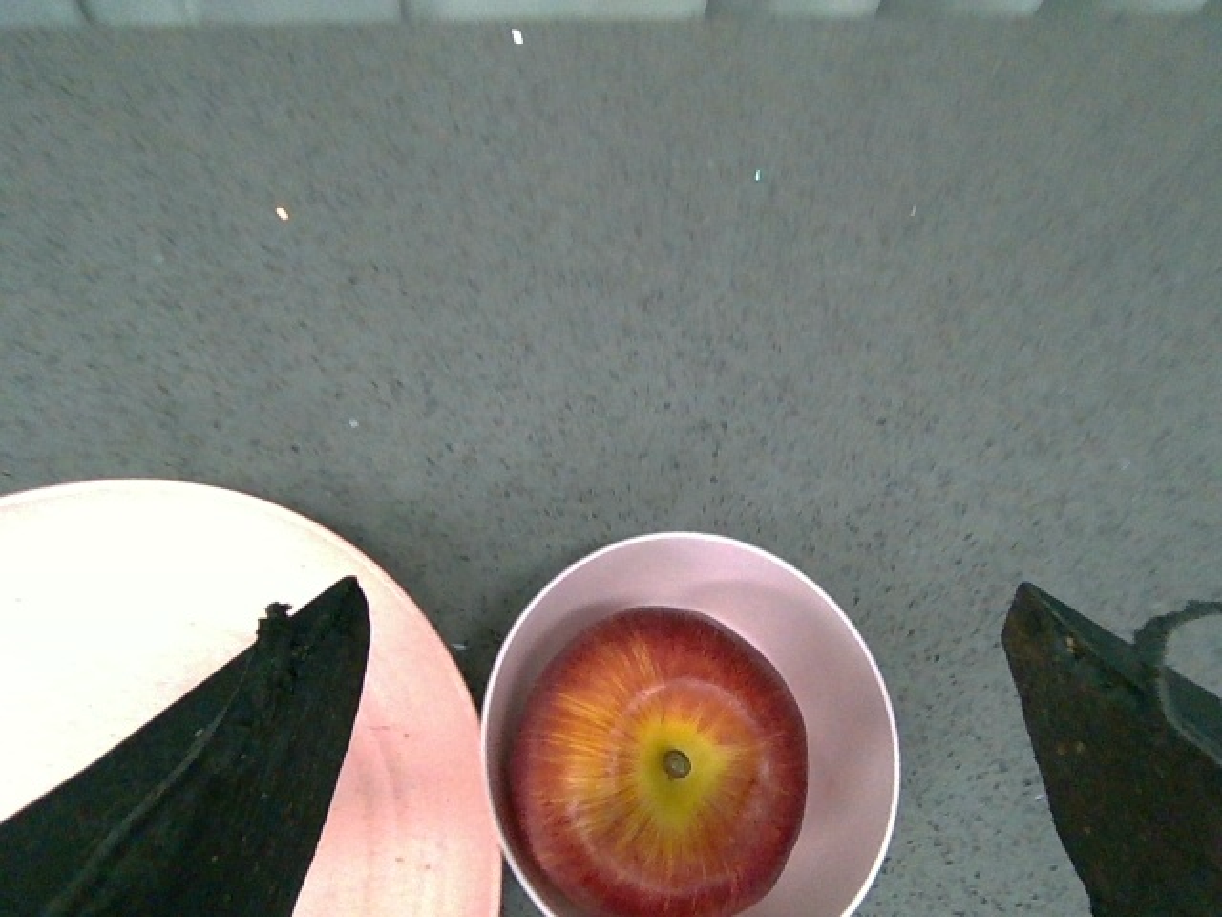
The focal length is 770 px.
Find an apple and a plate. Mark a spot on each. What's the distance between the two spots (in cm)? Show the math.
Apple: pixel (659, 744), depth: about 18.5 cm
Plate: pixel (138, 583), depth: about 23.8 cm
Gap in the image plane: about 16.4 cm
Depth gap = 23.8 - 18.5 = 5.3 cm
Total distance = sqrt(gap in the image plane^2 + depth gap^2) = sqrt(16.4^2 + 5.3^2) = 17.2 cm
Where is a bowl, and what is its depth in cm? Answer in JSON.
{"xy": [718, 577], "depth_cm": 24.5}
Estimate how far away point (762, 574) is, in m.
0.241
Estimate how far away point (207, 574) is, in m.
0.241
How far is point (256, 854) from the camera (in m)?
0.075
